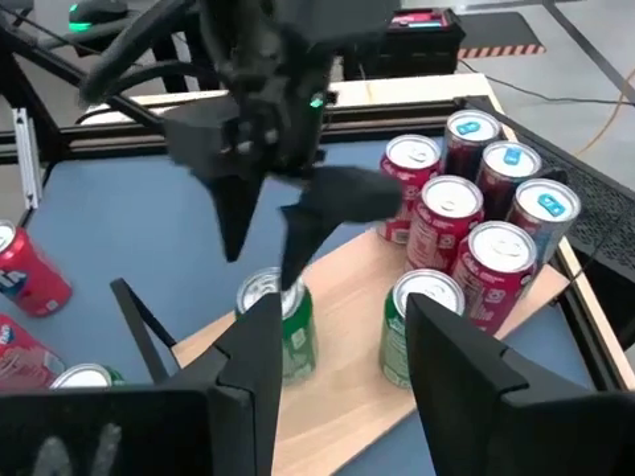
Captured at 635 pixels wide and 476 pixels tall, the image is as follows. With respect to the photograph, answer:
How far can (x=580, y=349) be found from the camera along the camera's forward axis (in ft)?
1.573

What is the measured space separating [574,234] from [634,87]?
77.70 inches

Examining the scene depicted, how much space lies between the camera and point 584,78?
2398 millimetres

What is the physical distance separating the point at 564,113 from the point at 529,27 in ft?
2.771

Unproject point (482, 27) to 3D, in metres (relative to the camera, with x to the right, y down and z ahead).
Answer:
(1.045, -1.340, 2.728)

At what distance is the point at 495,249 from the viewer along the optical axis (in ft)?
1.197

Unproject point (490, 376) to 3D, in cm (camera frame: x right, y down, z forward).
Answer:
(2.7, 2.1, 6.6)

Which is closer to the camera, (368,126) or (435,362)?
(435,362)

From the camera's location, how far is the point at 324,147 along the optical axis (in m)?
0.718

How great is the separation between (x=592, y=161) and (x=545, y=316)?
1.823 meters

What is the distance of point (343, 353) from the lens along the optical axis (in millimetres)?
440

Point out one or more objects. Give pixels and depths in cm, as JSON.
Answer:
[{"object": "placed can", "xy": [299, 339], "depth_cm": 36.5}]

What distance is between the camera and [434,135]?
72.4 centimetres

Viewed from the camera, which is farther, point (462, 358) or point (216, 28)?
point (216, 28)

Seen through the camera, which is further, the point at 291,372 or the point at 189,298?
the point at 189,298

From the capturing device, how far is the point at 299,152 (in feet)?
0.958

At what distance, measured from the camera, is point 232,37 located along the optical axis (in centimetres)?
25.6

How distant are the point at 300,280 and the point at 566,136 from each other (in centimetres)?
219.6
